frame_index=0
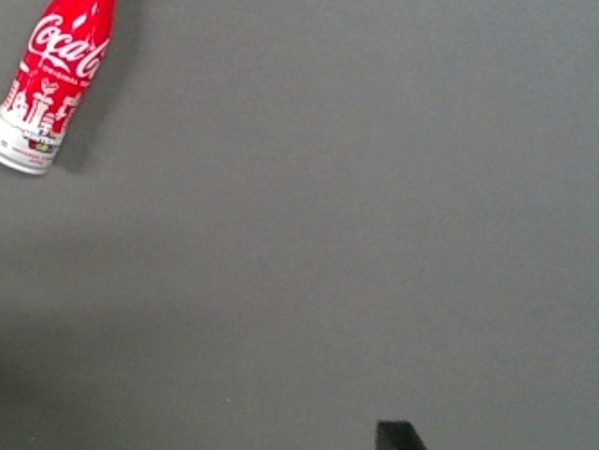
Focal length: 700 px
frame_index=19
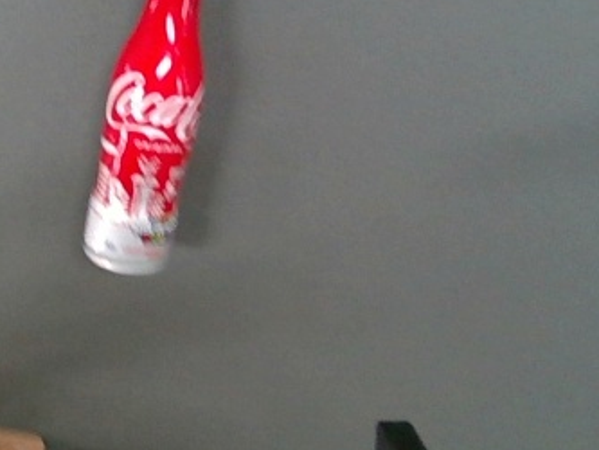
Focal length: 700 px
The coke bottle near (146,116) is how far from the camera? 36.3 cm
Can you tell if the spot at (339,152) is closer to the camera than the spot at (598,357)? Yes
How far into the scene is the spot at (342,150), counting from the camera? 43.2 cm
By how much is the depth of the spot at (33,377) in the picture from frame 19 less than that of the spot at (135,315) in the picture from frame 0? 10.2 cm
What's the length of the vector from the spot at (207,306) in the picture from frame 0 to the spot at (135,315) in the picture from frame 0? 6.2 cm
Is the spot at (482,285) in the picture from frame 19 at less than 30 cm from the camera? No
